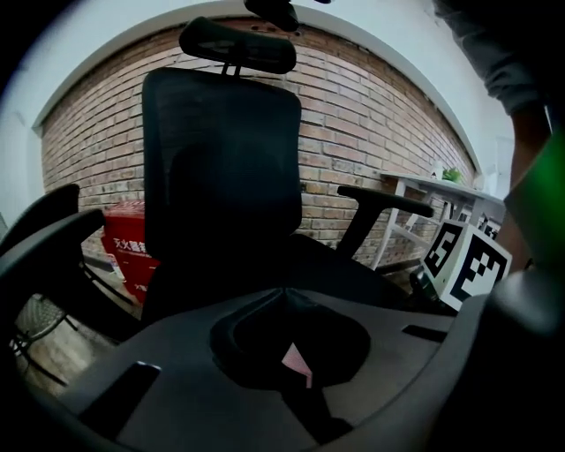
I'm trying to figure out if the point at (319, 224) or the point at (249, 105) is closer to the camera. Which?
the point at (249, 105)
I'm trying to figure out if the point at (395, 225) or the point at (246, 190) is closer to the camera. Which?
the point at (246, 190)
I'm trying to figure out if the point at (261, 101) or the point at (350, 214) is closer to the camera. Which?
the point at (261, 101)
So how far away from us is the point at (342, 180) in this picture? Round it.
0.60 m
Straight-line distance, the point at (261, 101) to the point at (395, 225)? Round it.
0.79 m
Distance from the point at (249, 105) to the point at (342, 180)? Round it.
0.50 m
